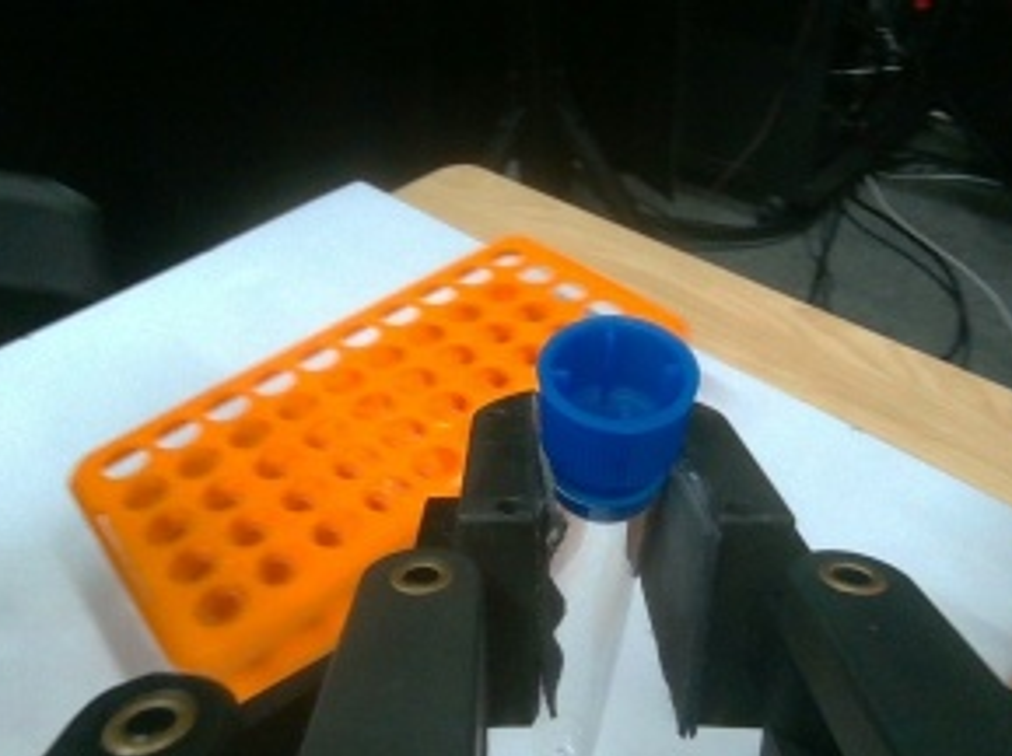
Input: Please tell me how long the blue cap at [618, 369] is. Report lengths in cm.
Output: 2 cm
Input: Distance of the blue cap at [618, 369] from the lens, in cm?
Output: 7 cm
